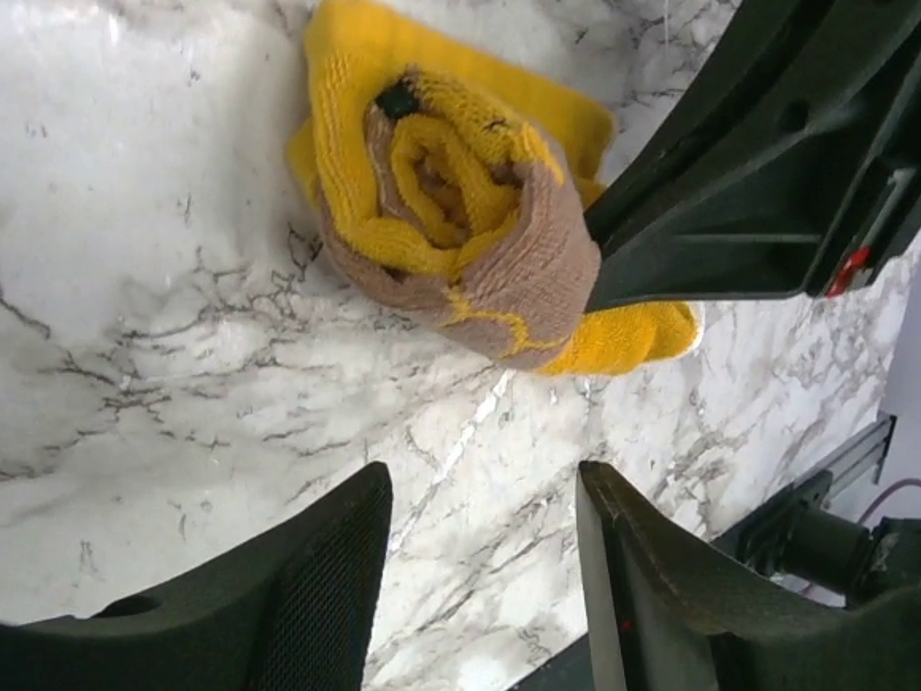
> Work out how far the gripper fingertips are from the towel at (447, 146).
7.3 cm.
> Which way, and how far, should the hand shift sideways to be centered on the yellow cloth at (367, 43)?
2.4 cm left.
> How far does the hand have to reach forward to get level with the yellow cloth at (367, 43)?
7.2 cm.
